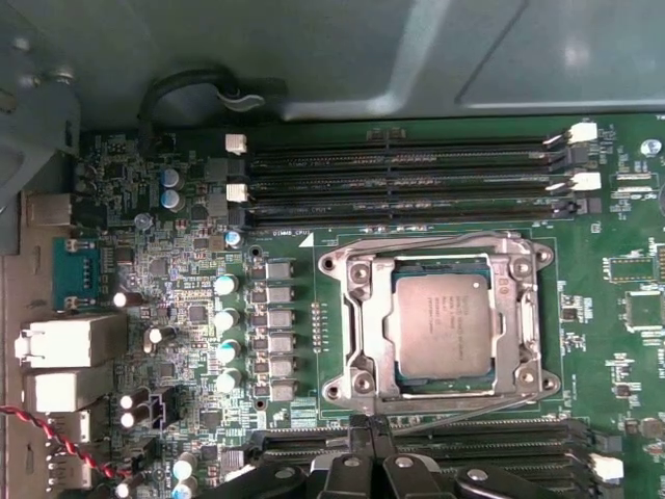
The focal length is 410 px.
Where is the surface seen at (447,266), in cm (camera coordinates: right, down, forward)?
(4.9, 0.5, 17.7)

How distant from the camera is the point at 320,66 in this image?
14.4 centimetres

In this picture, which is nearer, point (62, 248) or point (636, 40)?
point (636, 40)

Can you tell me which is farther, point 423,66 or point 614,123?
point 614,123

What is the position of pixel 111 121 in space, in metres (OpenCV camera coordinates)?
(-0.095, -0.057, 0.175)

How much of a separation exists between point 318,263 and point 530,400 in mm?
109

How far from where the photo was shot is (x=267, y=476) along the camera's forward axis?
0.317 ft

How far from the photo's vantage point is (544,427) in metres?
0.17

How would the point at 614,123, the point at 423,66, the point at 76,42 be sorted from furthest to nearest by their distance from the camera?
the point at 614,123 → the point at 423,66 → the point at 76,42

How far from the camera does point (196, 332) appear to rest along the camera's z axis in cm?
18.1

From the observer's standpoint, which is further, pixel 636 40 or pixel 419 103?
pixel 419 103

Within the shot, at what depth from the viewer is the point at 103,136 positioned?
18.4 cm

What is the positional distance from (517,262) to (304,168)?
0.10 metres

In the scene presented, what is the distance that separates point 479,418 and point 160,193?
0.564 ft

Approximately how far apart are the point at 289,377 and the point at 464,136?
5.18 inches

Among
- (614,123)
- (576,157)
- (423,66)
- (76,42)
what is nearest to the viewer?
(76,42)

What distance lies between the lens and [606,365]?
0.18 m

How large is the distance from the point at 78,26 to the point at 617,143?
0.695 ft

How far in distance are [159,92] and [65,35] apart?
3.1 centimetres

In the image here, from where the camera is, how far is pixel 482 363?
0.17 meters

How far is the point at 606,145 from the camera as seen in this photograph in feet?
0.60

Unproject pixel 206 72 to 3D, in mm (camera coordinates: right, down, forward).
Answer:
(-44, -63, 141)

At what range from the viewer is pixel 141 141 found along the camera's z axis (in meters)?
0.16
